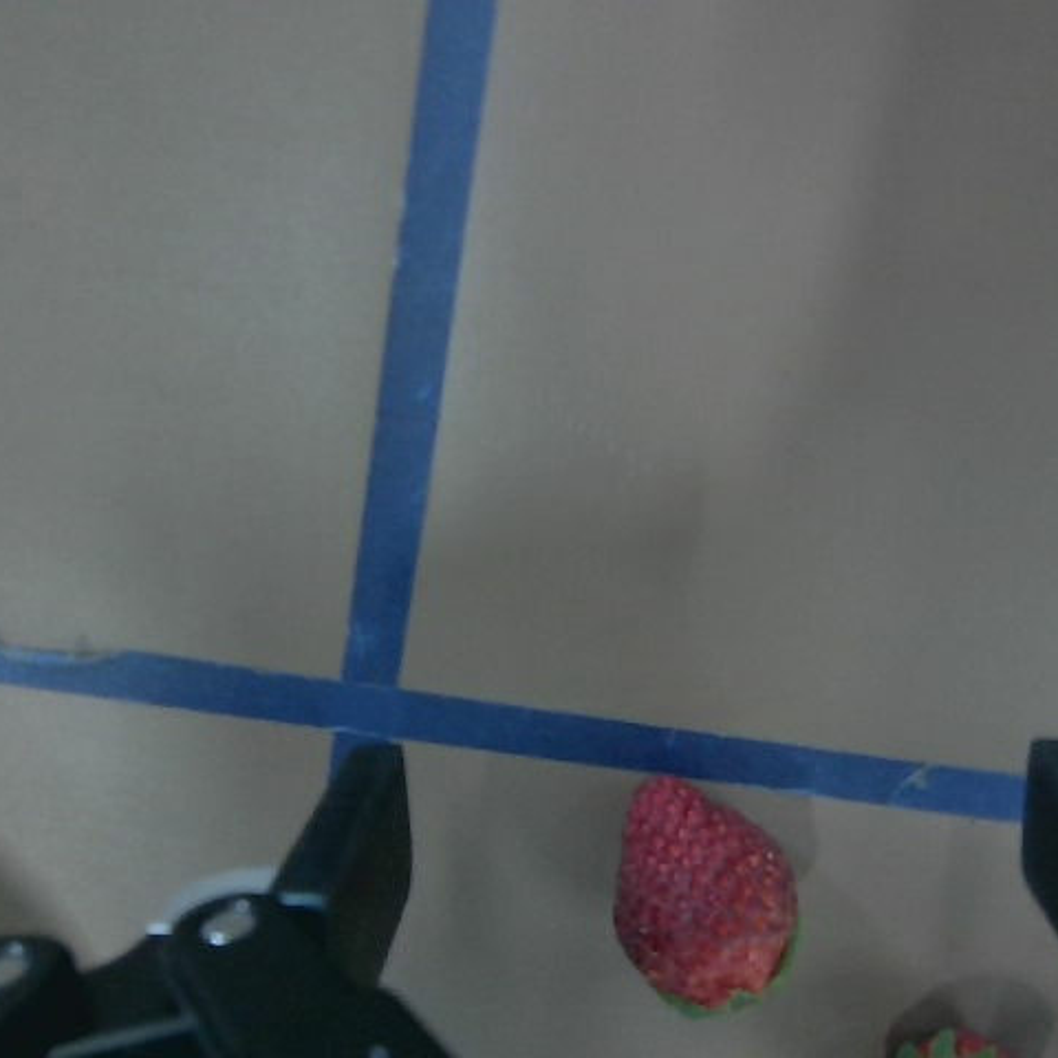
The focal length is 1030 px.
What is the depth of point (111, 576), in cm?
16.9
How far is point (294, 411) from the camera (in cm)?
16.3
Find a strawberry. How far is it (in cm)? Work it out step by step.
Position in the image: (706, 891)
Opposite edges: (690, 1013), (721, 805)
Span in pixels = √((721 - 690)² + (1013 - 805)²) = 210 px
Real span ≈ 3.4 cm
Distance = focal length · real span / span in pixels = 1030 · 3.4 / 210 = 16.7 cm
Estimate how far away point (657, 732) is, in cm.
18.3
